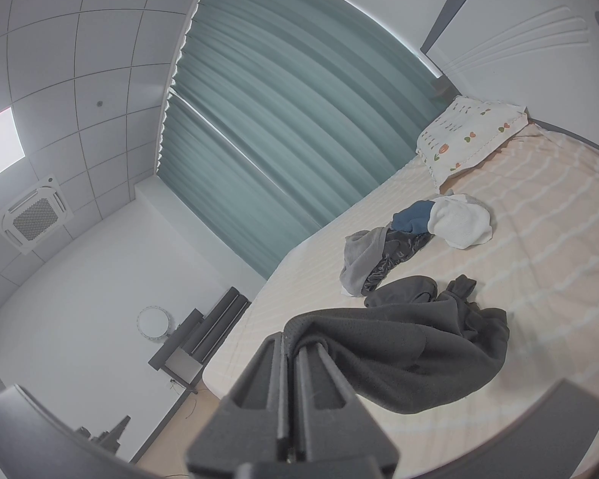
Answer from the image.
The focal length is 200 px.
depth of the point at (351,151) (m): 1.57
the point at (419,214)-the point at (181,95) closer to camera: point at (419,214)
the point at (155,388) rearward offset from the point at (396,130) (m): 0.60
